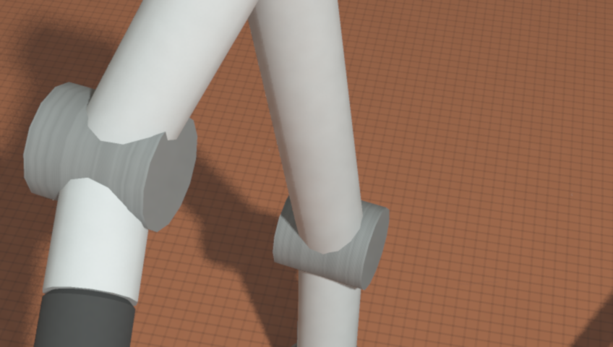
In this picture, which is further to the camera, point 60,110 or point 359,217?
point 359,217

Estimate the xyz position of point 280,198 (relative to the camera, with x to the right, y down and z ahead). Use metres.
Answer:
(-0.025, 0.023, 1.070)

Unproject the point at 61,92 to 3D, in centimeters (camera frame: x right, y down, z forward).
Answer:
(-11.7, -3.9, 54.4)

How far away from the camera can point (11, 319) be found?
961 mm

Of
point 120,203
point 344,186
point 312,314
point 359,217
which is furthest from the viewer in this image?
point 312,314

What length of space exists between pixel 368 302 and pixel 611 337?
207 mm

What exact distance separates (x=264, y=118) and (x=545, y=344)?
0.370 meters

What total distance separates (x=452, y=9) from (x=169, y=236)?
0.457m

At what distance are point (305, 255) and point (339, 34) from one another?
226 millimetres

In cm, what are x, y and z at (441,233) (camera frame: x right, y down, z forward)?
(12.4, 5.5, 104.1)

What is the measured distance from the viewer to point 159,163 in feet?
1.735

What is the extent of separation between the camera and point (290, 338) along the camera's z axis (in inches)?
37.48

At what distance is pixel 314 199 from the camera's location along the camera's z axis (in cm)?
68.3

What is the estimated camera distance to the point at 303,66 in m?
0.559

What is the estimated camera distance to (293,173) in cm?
66.2

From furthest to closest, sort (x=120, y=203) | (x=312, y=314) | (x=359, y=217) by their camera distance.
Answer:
1. (x=312, y=314)
2. (x=359, y=217)
3. (x=120, y=203)

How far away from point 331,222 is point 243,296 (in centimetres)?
29.3

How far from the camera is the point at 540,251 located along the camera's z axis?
1.027 meters

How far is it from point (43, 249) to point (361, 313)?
0.954 feet

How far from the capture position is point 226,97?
1.173 meters

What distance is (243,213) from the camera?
1.055 m

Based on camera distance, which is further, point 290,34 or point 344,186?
point 344,186
